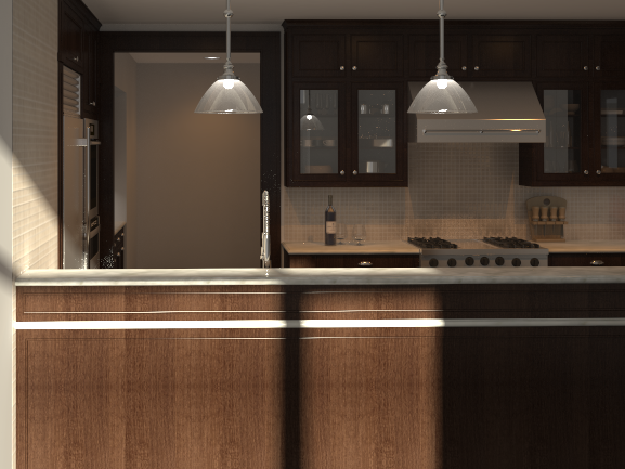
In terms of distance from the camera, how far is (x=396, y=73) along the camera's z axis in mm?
7149

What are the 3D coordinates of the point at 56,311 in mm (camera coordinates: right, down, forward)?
(-1091, 330, 4062)

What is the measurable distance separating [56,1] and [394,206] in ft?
11.2

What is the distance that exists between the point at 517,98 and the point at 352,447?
371 cm

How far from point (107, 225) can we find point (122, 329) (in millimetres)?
3332

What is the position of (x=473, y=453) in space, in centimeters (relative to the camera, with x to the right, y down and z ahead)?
(69, 93, 432)

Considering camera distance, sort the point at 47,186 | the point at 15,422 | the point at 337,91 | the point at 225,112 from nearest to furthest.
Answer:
1. the point at 15,422
2. the point at 225,112
3. the point at 47,186
4. the point at 337,91

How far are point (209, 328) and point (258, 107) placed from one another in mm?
1002

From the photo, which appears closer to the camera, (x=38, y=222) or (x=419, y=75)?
(x=38, y=222)

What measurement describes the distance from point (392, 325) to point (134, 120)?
675 cm

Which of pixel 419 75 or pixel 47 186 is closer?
pixel 47 186

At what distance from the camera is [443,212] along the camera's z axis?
24.9 ft

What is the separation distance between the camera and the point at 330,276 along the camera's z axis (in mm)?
4175

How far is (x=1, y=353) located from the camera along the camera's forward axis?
3.76 m

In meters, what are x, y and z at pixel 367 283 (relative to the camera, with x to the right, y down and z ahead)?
(0.23, 0.20, 4.18)

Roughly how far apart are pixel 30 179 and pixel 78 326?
2.50ft

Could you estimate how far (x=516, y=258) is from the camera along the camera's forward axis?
7001mm

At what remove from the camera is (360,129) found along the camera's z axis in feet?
23.5

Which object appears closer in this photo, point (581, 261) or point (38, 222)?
point (38, 222)

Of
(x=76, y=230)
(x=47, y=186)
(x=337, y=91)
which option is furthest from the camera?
(x=337, y=91)

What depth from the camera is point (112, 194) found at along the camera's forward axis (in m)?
7.29

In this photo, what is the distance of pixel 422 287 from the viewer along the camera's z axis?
13.9 feet

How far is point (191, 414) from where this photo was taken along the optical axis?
4168mm
